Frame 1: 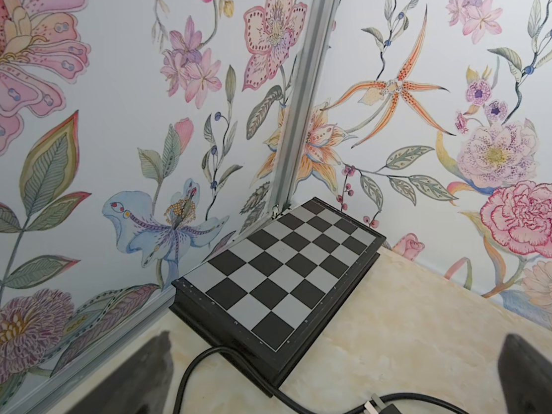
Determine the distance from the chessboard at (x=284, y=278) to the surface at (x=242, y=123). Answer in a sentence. Measured point to point, the chessboard at (x=284, y=278) and the surface at (x=242, y=123) are 22.1 cm apart.
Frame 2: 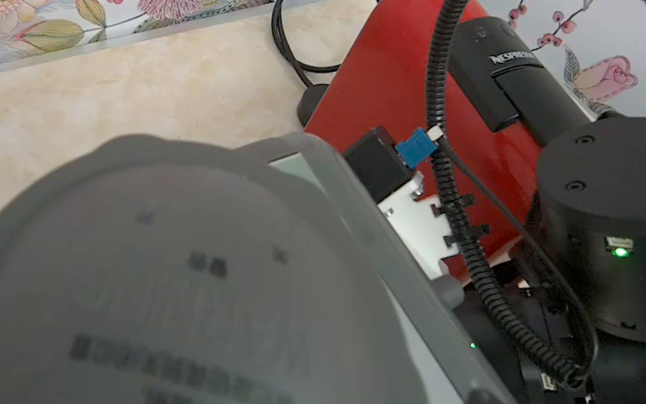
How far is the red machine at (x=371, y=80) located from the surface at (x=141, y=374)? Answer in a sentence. The actual distance between the red machine at (x=371, y=80) and the surface at (x=141, y=374) is close to 34.8 cm.
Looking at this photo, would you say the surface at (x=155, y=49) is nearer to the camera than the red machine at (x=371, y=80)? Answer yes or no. no
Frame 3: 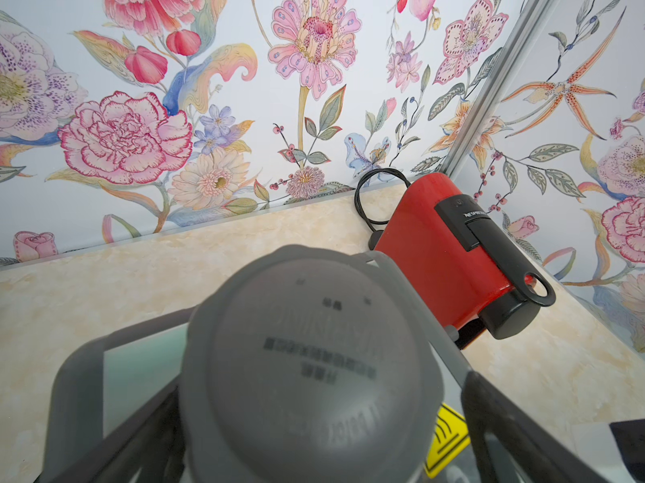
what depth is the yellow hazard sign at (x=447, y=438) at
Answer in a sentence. The yellow hazard sign at (x=447, y=438) lies at roughly 10.4 cm from the camera.
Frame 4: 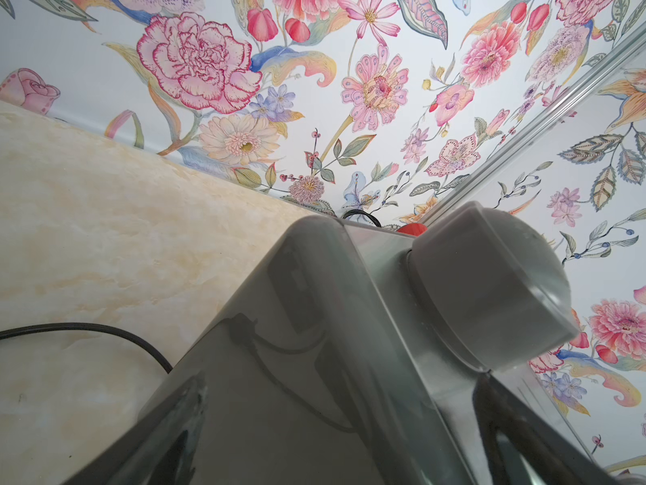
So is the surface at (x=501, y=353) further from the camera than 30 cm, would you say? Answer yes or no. no
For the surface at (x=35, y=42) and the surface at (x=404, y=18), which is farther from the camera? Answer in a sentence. Out of the surface at (x=35, y=42) and the surface at (x=404, y=18), the one further from the camera is the surface at (x=404, y=18).
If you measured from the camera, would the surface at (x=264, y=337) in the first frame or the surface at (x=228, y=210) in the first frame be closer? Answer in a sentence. From the camera's viewpoint, the closer of the surface at (x=264, y=337) in the first frame and the surface at (x=228, y=210) in the first frame is the surface at (x=264, y=337) in the first frame.
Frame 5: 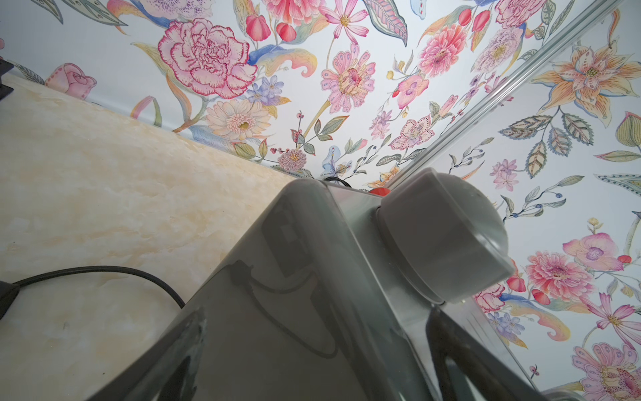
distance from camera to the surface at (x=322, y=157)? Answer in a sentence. From where the picture was taken, the surface at (x=322, y=157) is about 69.7 cm away.
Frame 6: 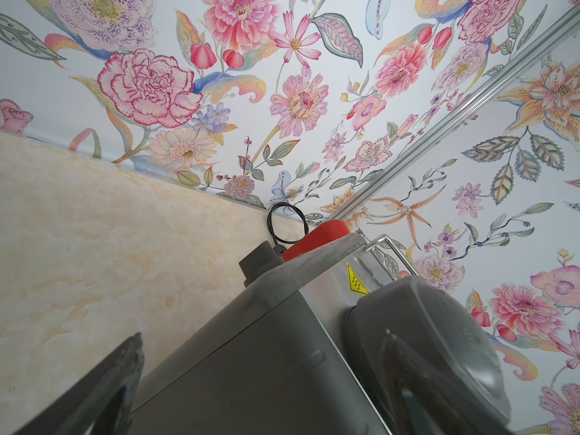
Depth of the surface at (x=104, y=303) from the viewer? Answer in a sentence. The camera sees the surface at (x=104, y=303) at a depth of 29.4 cm.
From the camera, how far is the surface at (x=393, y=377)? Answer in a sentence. The camera sees the surface at (x=393, y=377) at a depth of 9.6 cm.
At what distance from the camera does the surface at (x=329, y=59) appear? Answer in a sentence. The z-distance from the camera to the surface at (x=329, y=59) is 49.5 cm.
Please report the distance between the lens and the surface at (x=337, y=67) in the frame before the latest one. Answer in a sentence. The surface at (x=337, y=67) in the frame before the latest one is at a depth of 50.1 cm.
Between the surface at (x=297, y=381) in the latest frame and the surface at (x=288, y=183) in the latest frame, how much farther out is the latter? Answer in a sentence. The additional distance from the camera to the surface at (x=288, y=183) in the latest frame, beyond the surface at (x=297, y=381) in the latest frame, is 61.8 cm.
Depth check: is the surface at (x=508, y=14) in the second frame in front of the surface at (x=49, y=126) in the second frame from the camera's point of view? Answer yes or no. no
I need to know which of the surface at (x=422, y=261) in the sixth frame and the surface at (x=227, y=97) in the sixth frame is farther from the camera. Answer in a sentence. Measured from the camera, the farther of the surface at (x=422, y=261) in the sixth frame and the surface at (x=227, y=97) in the sixth frame is the surface at (x=422, y=261) in the sixth frame.
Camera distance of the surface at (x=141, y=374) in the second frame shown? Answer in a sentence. Relative to the camera, the surface at (x=141, y=374) in the second frame shown sits at a depth of 6.2 cm.
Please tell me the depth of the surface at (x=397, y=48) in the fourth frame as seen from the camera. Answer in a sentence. The picture puts the surface at (x=397, y=48) in the fourth frame at a depth of 46.4 cm.
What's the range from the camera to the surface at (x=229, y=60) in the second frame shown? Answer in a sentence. The distance from the camera to the surface at (x=229, y=60) in the second frame shown is 54.2 cm.
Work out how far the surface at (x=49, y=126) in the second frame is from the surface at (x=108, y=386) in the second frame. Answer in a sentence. Going straight from the surface at (x=49, y=126) in the second frame to the surface at (x=108, y=386) in the second frame covers 43.6 cm.
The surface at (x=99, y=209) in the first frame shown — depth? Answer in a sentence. The z-distance from the camera to the surface at (x=99, y=209) in the first frame shown is 37.3 cm.
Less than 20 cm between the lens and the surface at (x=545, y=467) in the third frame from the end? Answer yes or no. yes
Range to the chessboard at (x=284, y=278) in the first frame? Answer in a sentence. From where the picture was taken, the chessboard at (x=284, y=278) in the first frame is about 45.3 cm away.
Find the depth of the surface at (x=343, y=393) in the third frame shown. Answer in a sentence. Looking through the camera, the surface at (x=343, y=393) in the third frame shown is about 6.1 cm away.
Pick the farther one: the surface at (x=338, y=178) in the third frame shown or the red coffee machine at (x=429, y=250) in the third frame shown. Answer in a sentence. Out of the surface at (x=338, y=178) in the third frame shown and the red coffee machine at (x=429, y=250) in the third frame shown, the one further from the camera is the surface at (x=338, y=178) in the third frame shown.
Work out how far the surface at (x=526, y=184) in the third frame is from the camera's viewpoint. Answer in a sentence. By my estimate, the surface at (x=526, y=184) in the third frame is 64.2 cm from the camera.
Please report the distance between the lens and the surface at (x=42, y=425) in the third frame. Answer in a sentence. The range from the camera to the surface at (x=42, y=425) in the third frame is 30.0 cm.
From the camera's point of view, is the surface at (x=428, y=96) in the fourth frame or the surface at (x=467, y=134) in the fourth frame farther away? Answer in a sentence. When the surface at (x=467, y=134) in the fourth frame and the surface at (x=428, y=96) in the fourth frame are compared by camera distance, the farther is the surface at (x=467, y=134) in the fourth frame.
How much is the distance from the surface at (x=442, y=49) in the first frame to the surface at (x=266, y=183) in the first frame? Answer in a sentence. Measured point to point, the surface at (x=442, y=49) in the first frame and the surface at (x=266, y=183) in the first frame are 38.4 cm apart.
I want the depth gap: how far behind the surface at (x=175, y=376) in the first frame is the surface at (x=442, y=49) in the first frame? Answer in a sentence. Measured from the camera, the surface at (x=442, y=49) in the first frame sits behind the surface at (x=175, y=376) in the first frame by 9.6 cm.
